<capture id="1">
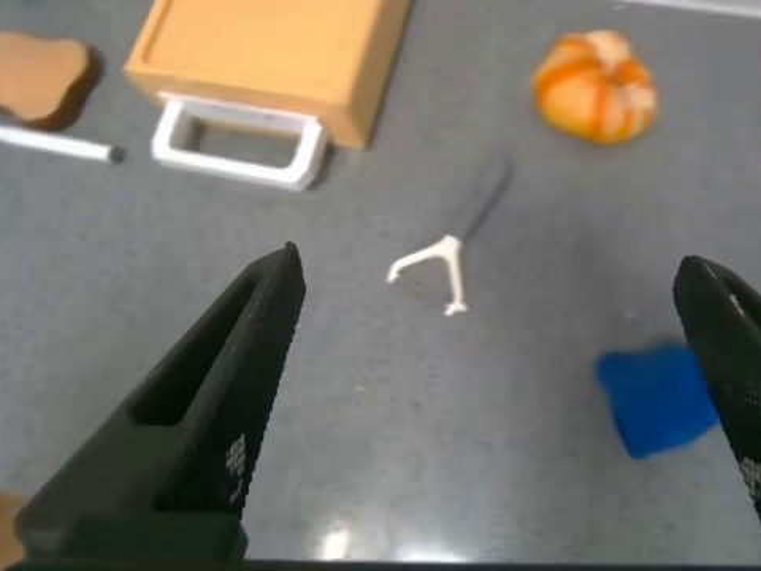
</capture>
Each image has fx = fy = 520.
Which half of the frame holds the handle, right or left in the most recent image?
Left
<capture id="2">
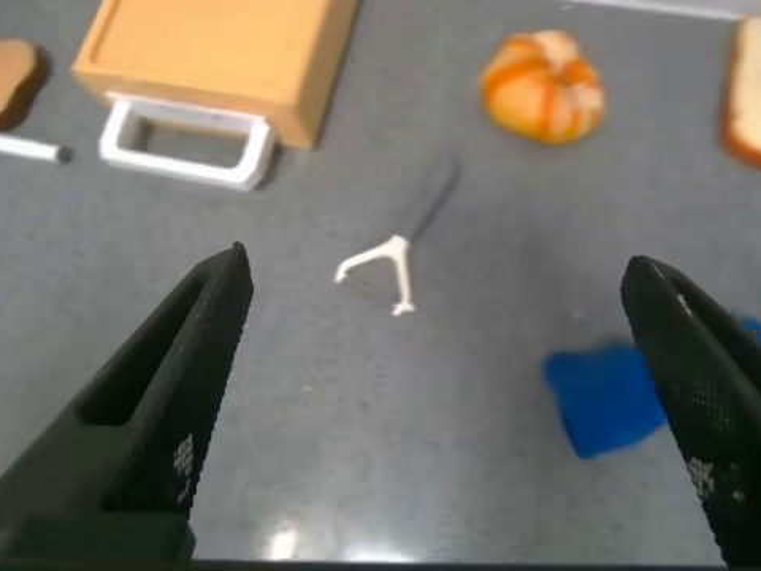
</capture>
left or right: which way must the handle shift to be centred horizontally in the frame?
Right
